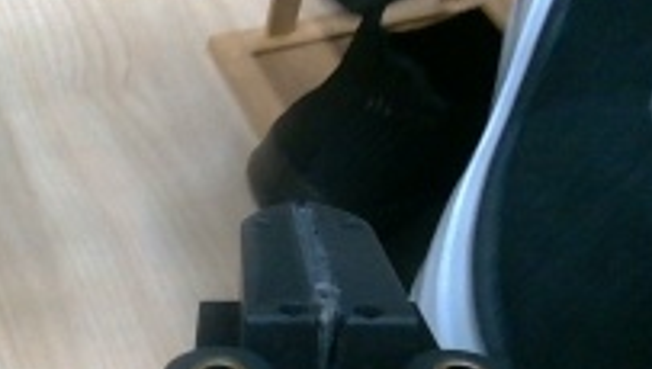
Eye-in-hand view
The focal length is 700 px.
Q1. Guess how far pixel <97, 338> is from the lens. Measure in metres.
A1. 0.318 m.

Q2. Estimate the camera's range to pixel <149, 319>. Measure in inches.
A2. 13.0 in.

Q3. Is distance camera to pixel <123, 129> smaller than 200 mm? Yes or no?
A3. No.

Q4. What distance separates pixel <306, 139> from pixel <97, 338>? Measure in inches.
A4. 5.4 in.

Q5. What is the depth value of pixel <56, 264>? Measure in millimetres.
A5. 335 mm.

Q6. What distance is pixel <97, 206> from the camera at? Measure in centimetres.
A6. 36.1 cm.

